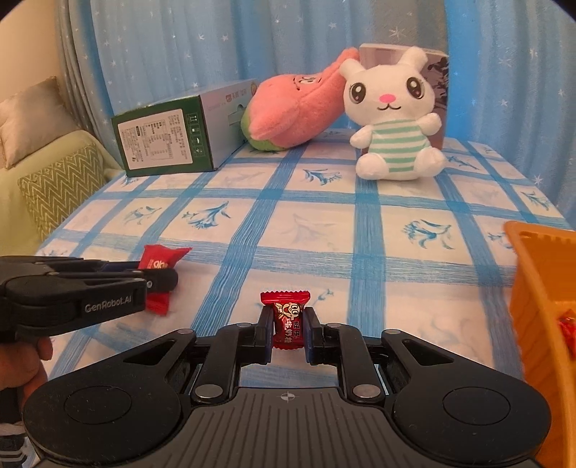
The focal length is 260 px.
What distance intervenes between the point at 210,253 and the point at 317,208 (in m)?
0.127

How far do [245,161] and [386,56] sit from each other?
282mm

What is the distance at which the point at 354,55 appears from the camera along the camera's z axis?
12.73 inches

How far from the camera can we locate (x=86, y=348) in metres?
0.181

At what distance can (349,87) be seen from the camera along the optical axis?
0.306 metres

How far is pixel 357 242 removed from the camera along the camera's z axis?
0.252m

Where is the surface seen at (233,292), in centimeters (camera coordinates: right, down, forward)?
(-4.4, 3.6, 22.1)

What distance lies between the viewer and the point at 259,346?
3.47 inches

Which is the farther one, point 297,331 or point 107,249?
point 107,249

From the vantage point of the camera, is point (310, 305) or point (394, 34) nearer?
point (310, 305)

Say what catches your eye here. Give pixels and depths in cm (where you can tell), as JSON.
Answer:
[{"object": "small red candy", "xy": [286, 320], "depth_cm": 13.9}, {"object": "orange basket", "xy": [536, 288]}]

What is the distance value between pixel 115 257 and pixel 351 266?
0.260 metres

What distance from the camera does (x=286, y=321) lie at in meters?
0.138

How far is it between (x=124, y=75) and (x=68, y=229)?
918 mm

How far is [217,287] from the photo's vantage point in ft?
0.746

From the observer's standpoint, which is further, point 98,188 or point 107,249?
point 98,188

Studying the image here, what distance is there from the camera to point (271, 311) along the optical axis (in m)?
0.135

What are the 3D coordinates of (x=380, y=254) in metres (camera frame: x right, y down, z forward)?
(0.085, 0.004, 0.237)
